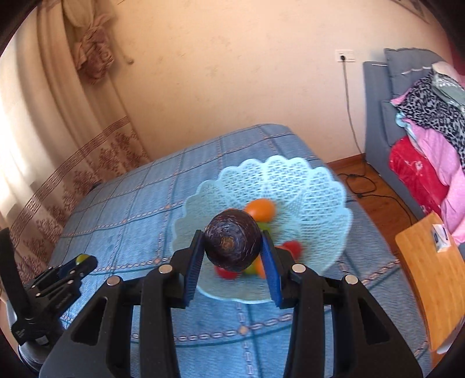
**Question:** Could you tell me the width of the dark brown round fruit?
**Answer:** The true width of the dark brown round fruit is 0.038 m.

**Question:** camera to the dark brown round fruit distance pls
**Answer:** From where the picture was taken, the dark brown round fruit is about 0.107 m away.

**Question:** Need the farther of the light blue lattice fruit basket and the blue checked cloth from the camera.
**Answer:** In this photo, of the light blue lattice fruit basket and the blue checked cloth, the more distant one is the blue checked cloth.

